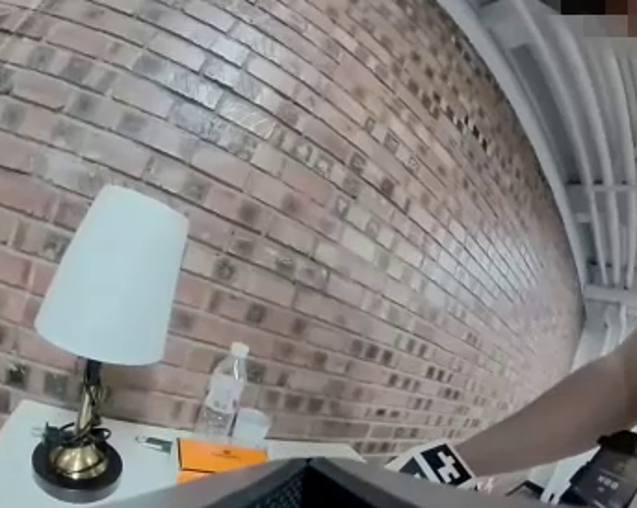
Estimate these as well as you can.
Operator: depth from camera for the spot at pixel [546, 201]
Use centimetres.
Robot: 145.7 cm
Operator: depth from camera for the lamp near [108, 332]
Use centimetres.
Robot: 22.3 cm
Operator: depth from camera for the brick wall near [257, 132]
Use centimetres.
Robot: 56.5 cm
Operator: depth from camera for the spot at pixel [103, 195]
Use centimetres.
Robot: 25.3 cm
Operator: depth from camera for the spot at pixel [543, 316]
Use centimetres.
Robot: 152.6 cm
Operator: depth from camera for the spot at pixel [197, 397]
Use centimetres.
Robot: 48.3 cm
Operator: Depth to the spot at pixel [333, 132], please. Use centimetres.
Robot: 66.1 cm
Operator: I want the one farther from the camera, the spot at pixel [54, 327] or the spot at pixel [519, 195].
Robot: The spot at pixel [519, 195]
